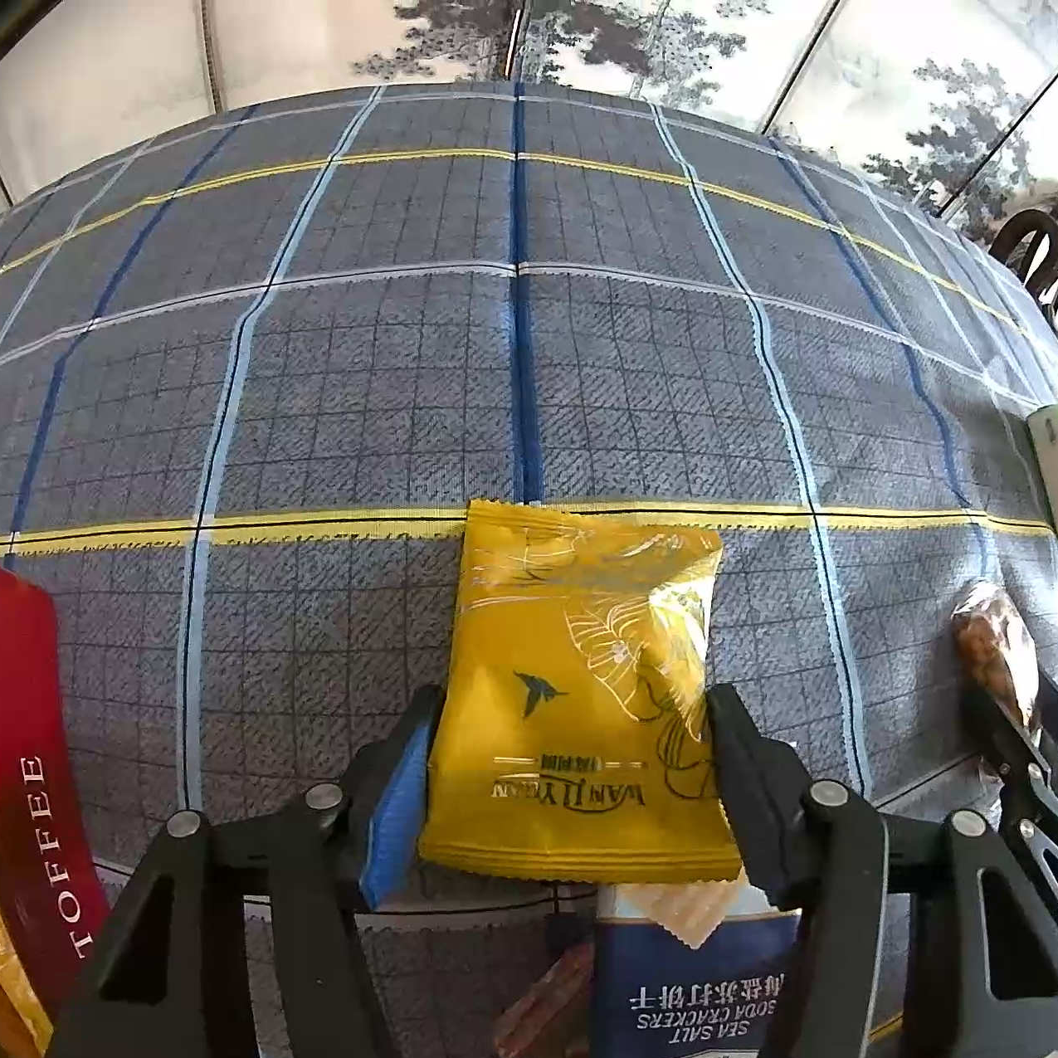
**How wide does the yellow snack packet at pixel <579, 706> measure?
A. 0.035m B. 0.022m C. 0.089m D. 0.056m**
D

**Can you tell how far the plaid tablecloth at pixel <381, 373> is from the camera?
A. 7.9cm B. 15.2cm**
B

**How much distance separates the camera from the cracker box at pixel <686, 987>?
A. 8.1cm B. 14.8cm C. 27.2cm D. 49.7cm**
A

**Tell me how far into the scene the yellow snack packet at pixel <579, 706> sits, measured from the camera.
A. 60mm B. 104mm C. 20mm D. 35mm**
B

